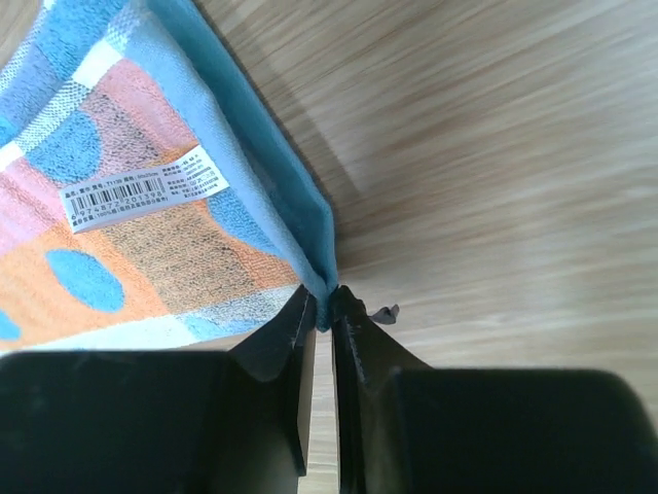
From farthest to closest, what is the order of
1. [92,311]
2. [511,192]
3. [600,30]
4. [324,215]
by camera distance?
1. [92,311]
2. [324,215]
3. [511,192]
4. [600,30]

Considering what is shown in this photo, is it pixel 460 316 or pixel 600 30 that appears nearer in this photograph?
pixel 600 30

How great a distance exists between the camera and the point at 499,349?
15.0 cm

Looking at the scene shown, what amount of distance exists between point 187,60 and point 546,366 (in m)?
0.160

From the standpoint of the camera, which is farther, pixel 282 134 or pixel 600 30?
pixel 282 134

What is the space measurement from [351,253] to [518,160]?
0.064 meters

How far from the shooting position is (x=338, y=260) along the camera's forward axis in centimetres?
15.1

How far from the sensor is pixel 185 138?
0.136m

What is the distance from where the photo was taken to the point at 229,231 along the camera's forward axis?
6.05 inches

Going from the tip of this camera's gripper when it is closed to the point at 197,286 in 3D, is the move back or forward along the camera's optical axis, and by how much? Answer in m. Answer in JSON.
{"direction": "forward", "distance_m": 0.031}

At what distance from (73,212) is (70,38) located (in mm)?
67

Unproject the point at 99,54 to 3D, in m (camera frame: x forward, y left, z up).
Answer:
(0.128, 0.074, 0.062)

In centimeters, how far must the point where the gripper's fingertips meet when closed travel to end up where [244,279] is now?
3.8

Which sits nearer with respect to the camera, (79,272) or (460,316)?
(460,316)

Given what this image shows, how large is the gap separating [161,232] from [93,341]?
0.440 feet

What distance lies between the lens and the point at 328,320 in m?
0.140

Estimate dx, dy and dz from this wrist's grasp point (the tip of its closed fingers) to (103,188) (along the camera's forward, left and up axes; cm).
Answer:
(0.9, 8.7, 4.1)

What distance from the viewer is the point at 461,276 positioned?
5.37 inches

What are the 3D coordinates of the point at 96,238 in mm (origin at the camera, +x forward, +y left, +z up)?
(183, 108, 4)

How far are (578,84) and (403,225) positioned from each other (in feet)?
0.199

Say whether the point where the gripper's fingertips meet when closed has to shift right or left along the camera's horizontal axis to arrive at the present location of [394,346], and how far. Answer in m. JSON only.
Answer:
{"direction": "right", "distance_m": 0.017}

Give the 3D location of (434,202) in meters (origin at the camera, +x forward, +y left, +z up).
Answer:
(0.124, -0.032, 0.014)

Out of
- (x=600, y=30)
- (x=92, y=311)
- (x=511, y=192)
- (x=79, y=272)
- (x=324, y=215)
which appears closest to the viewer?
(x=600, y=30)

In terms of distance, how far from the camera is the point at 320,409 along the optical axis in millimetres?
219

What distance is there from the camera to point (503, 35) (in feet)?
0.306

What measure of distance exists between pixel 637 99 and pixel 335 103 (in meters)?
0.074

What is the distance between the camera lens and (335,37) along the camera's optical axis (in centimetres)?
10.6
